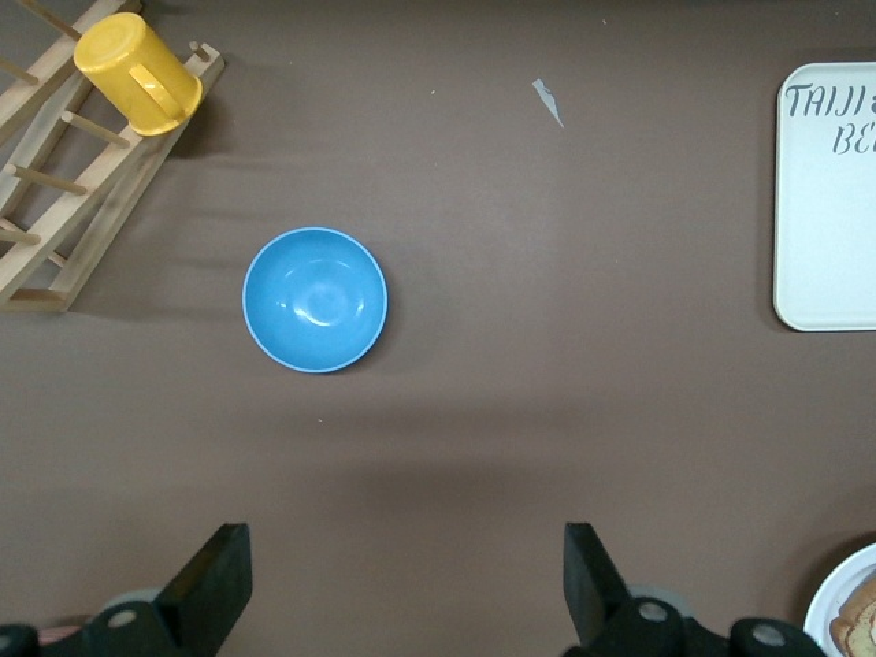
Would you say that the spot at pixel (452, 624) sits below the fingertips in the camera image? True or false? true
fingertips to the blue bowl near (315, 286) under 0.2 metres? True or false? false
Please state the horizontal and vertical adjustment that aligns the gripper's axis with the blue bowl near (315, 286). 0.117 metres to the left; 0.078 metres up
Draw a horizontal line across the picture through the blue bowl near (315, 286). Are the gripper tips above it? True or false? false
